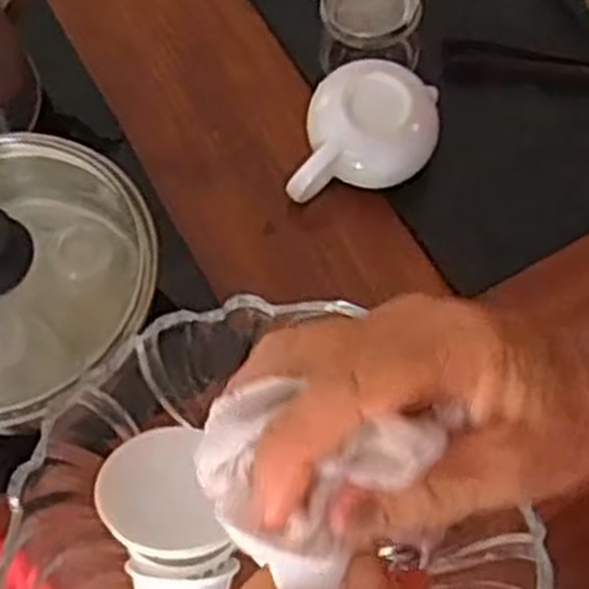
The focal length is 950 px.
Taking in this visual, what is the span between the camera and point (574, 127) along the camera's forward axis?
61.2 centimetres

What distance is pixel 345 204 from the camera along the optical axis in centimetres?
58.3

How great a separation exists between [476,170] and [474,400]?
345 mm

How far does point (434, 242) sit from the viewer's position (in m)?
0.578

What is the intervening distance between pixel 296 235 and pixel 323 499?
1.096 ft

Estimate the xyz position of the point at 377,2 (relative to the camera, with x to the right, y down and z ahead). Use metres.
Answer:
(0.053, -0.187, 0.606)

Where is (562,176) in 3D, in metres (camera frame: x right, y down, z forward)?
(0.167, -0.074, 0.598)

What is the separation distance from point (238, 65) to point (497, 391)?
0.406 metres

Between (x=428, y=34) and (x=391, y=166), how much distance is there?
11.2cm

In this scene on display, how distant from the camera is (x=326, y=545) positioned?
10.25 inches

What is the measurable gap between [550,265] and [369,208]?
112 millimetres

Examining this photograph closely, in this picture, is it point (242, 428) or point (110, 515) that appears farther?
point (110, 515)

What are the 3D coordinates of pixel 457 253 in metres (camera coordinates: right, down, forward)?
(0.098, -0.025, 0.576)

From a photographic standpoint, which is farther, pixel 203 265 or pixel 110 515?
pixel 203 265

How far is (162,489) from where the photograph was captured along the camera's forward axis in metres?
0.445

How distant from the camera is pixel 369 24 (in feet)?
2.015

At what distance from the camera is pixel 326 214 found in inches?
23.06

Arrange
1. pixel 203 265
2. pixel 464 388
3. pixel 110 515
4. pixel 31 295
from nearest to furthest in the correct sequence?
1. pixel 464 388
2. pixel 110 515
3. pixel 31 295
4. pixel 203 265

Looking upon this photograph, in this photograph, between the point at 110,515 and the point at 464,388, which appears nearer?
the point at 464,388

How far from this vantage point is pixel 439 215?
1.911 ft

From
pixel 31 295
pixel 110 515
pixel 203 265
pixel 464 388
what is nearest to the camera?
pixel 464 388

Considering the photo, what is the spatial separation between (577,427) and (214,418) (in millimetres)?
105

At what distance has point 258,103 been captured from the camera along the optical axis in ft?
2.012
